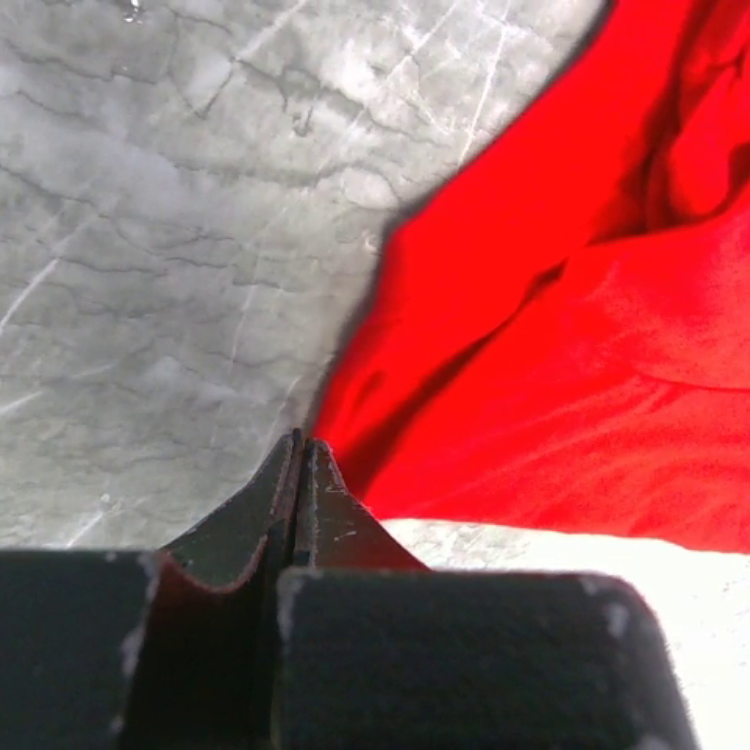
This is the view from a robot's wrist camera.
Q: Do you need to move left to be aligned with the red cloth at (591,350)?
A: no
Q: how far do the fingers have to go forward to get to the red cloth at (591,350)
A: Around 4.1 cm to go.
